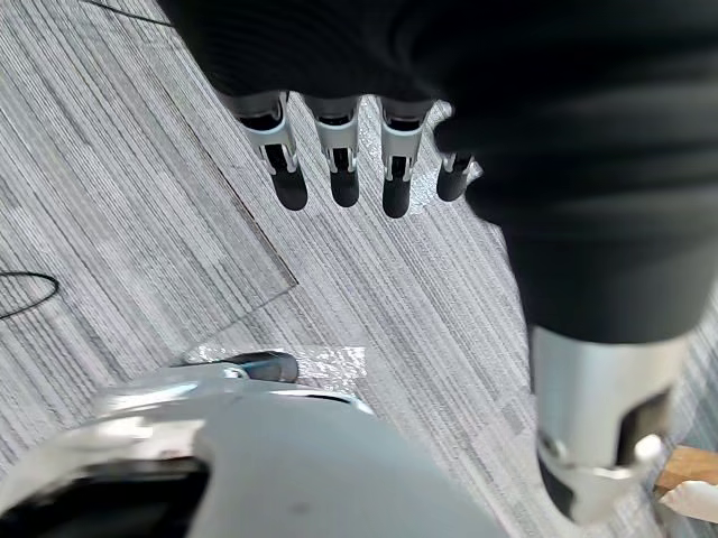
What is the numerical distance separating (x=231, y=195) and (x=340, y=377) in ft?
1.23

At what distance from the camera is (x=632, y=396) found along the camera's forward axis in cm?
6.2

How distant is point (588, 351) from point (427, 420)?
0.65 metres

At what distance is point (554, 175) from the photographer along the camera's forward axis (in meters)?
0.05

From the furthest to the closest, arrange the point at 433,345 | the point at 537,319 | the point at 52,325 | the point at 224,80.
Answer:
1. the point at 433,345
2. the point at 52,325
3. the point at 224,80
4. the point at 537,319

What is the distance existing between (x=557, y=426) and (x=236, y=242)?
584mm

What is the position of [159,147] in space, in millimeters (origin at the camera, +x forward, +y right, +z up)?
(571, -350, 222)

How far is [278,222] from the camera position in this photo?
609mm

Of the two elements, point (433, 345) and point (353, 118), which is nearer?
point (353, 118)

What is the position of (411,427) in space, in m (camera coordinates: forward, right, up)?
(0.643, 0.081, -0.281)

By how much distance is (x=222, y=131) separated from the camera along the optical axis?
0.60m

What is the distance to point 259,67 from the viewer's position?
0.08 meters

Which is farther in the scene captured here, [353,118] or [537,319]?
[353,118]

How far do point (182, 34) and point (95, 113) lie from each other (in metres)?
0.66

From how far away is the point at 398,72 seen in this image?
2.72 inches

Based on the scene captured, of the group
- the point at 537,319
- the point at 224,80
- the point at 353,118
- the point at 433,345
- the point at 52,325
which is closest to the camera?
the point at 537,319

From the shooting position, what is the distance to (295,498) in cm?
11.6

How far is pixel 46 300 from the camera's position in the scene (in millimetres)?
508

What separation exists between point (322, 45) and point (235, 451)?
15.1cm

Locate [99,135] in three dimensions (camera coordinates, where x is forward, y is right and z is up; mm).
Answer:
(551, -437, 235)

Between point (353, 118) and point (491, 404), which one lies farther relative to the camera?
point (491, 404)

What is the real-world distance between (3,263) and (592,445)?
0.73 metres

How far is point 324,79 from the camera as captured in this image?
0.256 ft
